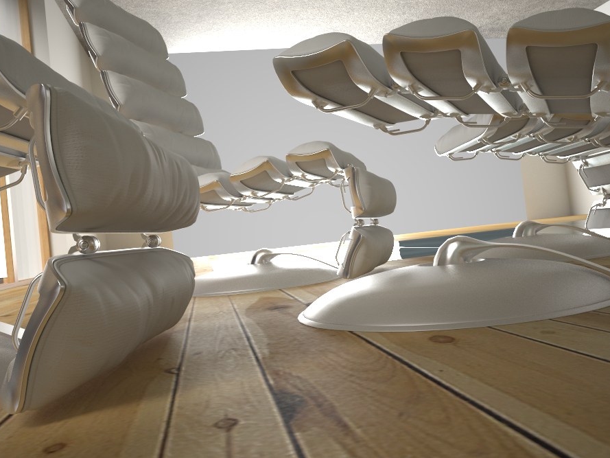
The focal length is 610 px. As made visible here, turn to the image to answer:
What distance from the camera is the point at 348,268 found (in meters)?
1.56

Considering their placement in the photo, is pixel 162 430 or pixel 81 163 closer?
pixel 162 430

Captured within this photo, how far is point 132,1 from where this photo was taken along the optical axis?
221 inches

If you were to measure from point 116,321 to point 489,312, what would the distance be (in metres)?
0.46

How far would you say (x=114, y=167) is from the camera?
0.59 metres

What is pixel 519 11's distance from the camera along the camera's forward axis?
6.95 meters

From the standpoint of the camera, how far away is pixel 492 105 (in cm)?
103

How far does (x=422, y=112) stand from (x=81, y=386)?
761 mm

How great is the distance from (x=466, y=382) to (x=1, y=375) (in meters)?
0.53

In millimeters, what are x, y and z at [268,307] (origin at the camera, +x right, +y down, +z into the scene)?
(-74, 160, 1248)

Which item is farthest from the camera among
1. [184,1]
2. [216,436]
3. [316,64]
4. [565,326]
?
[184,1]

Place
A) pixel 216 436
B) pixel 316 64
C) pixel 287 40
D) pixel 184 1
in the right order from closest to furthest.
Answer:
pixel 216 436 < pixel 316 64 < pixel 184 1 < pixel 287 40

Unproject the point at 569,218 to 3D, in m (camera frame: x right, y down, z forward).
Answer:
(2.77, -0.11, 6.29)

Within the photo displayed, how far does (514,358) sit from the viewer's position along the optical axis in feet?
1.93

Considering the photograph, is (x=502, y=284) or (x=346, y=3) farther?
(x=346, y=3)

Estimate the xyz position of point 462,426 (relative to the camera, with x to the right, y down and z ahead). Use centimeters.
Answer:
(11, 14, 42)

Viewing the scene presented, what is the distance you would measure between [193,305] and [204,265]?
276 centimetres

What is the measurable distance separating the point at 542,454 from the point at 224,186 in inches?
55.1

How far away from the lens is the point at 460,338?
72cm

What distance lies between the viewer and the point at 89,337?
1.87ft

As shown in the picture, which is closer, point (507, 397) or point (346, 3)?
point (507, 397)

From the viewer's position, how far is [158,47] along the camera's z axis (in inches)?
87.0

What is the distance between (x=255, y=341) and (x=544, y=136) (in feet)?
3.90
